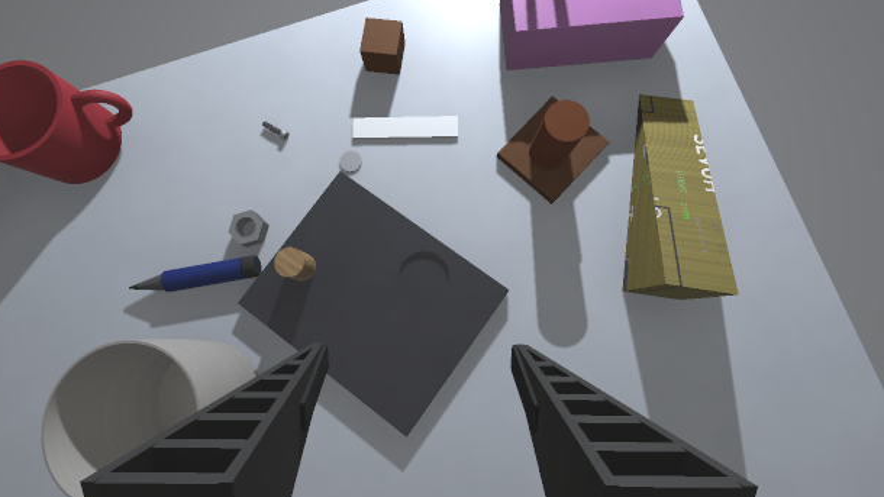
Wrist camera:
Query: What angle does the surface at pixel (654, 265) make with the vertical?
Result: about 0 degrees
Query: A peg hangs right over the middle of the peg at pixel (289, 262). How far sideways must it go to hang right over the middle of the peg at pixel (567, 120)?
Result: about 8.6 in
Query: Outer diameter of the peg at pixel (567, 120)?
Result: about 1.2 in
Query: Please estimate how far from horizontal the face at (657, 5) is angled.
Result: about 0 degrees
